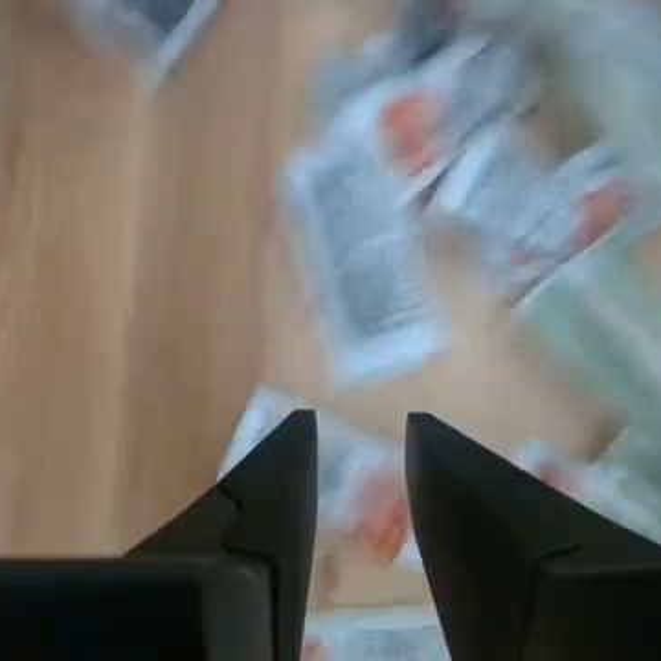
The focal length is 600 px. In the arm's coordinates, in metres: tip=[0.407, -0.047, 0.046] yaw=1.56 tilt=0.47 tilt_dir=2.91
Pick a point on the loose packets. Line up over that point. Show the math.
Loose packets: at (487, 204)
Spot straight below the gripper: (327, 420)
Offset right in the image ≈ 0.043 m
Offset up in the image ≈ 0.059 m
Image right, in the arm's axes = (cos(yaw), sin(yaw)) = (cos(1.56), sin(1.56)) = (0.011, 1.000)
Image up, in the arm's axes = (-sin(yaw), cos(yaw)) = (-1.000, 0.011)
Move = offset right × image right + offset up × image up = 0.043 × (0.011, 1.000) + 0.059 × (-1.000, 0.011) = (-0.059, 0.044) m
Goal = tip + move = (0.407, -0.047) + (-0.059, 0.044) = (0.348, -0.003) m
Length of the move = √((-0.059)² + 0.044²) = 0.074 m
Lined up before the move (within 0.02 m)? 0.074 ≥ 0.02, so no
